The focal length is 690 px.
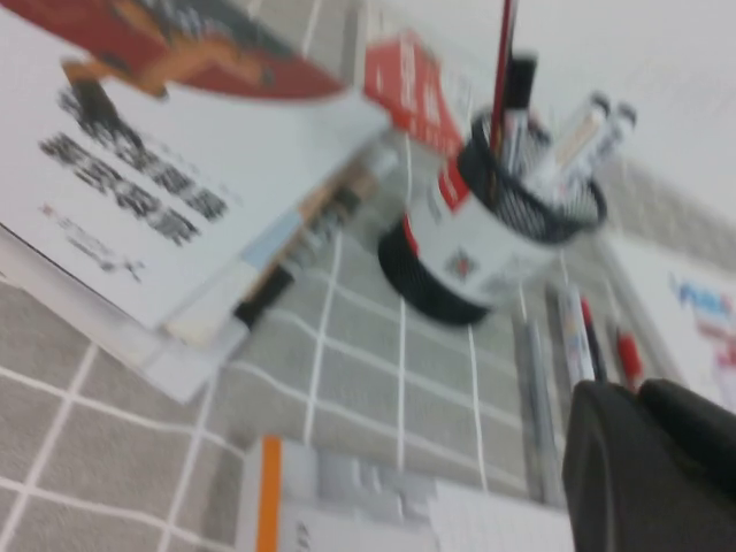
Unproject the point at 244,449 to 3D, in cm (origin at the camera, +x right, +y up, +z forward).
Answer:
(-4.7, -6.5, 28.0)

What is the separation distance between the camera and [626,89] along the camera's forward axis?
732 millimetres

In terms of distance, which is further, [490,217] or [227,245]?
[490,217]

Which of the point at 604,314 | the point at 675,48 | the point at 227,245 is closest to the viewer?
the point at 227,245

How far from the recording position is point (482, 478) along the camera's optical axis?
34.1 cm

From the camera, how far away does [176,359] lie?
0.29m

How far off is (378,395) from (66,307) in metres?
0.15

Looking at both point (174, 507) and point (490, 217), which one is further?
point (490, 217)

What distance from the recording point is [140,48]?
40.2 centimetres

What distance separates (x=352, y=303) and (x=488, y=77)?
402mm

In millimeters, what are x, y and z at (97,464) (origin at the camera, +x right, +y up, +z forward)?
(-92, -62, 245)

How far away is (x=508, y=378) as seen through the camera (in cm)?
40.5

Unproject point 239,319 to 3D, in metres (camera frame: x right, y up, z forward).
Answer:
(-0.055, -0.015, 0.317)

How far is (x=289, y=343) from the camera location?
33.0 centimetres

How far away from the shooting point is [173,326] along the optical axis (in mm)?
275

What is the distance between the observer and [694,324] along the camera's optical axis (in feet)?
1.94

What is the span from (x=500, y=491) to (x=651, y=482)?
10.96 inches

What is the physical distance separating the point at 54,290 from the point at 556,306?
0.34 metres

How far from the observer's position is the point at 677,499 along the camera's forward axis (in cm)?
7.4

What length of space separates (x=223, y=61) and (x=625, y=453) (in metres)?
0.41

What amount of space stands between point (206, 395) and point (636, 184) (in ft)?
1.97

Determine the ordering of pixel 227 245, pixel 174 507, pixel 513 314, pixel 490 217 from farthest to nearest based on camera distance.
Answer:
pixel 513 314
pixel 490 217
pixel 227 245
pixel 174 507

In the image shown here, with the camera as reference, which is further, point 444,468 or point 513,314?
point 513,314
